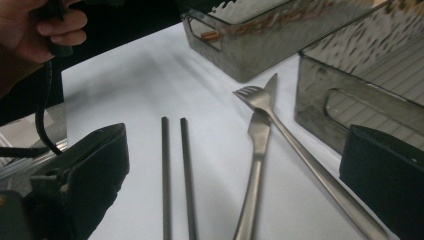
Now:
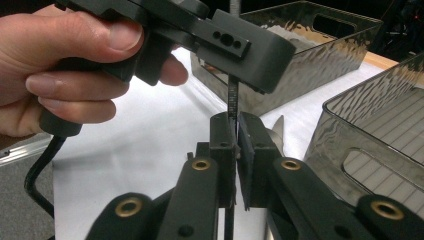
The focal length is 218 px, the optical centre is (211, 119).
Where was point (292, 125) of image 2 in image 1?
[287, 82]
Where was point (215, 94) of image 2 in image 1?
[210, 62]
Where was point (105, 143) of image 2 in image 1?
[109, 119]
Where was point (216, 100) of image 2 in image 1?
[211, 68]
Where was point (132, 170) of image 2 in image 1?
[132, 139]
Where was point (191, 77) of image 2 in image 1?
[188, 49]
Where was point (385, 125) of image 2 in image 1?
[392, 69]
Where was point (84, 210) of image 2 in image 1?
hidden
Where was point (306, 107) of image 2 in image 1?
hidden
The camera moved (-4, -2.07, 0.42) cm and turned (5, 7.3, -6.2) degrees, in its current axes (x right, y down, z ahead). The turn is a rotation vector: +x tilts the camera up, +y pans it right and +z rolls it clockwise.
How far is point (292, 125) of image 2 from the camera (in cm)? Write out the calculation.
Match in image 1: (287, 82)
Lens distortion: small
Corrected for the turn = (287, 82) rotated by (-5, -7.3, 6.2) degrees = (259, 109)
Shift in x = 259 - 292 = -33 px
Pixels from centre = 259 - 211 = 48 px
Depth = (focal length * move right - pixels from centre * move ahead) / shift = (218 * (-4) - 48 * 0.42) / (-33) = (-872 - 20.16) / (-33) = -892.16 / (-33) = 27.0 cm
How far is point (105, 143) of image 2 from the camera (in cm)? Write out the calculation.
Match in image 1: (109, 119)
Lens distortion: small
Corrected for the turn = (109, 119) rotated by (-5, -7.3, 6.2) degrees = (72, 125)
Shift in x = 72 - 105 = -33 px
Pixels from centre = 72 - 211 = -139 px
Depth = (focal length * move right - pixels from centre * move ahead) / shift = (218 * (-4) - (-139) * 0.42) / (-33) = (-872 - (-58.38)) / (-33) = -813.62 / (-33) = 24.7 cm
